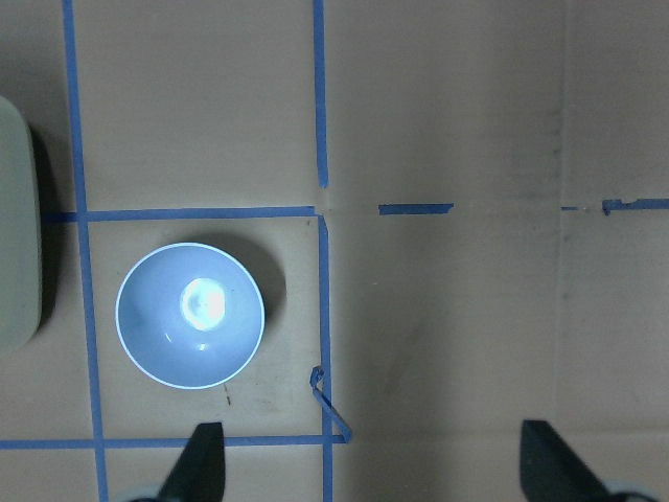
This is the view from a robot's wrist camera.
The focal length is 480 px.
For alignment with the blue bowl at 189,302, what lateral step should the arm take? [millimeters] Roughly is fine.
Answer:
left 164
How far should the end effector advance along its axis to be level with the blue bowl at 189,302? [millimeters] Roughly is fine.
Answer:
333
